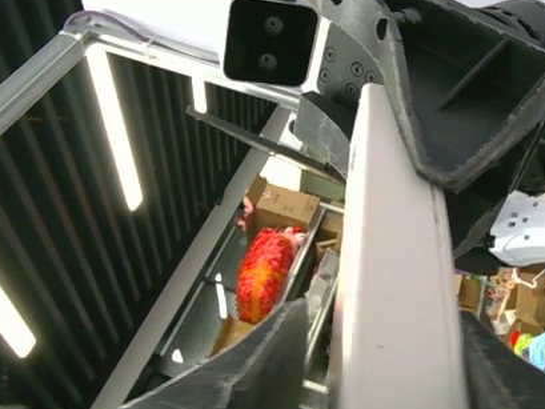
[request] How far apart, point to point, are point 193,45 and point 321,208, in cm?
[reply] 356.4 centimeters
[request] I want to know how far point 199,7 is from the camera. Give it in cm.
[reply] 84.0 centimeters
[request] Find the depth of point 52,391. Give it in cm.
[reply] 350.7 centimeters
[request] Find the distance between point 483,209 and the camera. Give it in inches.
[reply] 8.3 inches
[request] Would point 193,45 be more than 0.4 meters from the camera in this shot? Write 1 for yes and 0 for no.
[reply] 1
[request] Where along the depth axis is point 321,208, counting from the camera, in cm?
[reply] 441.5 centimeters
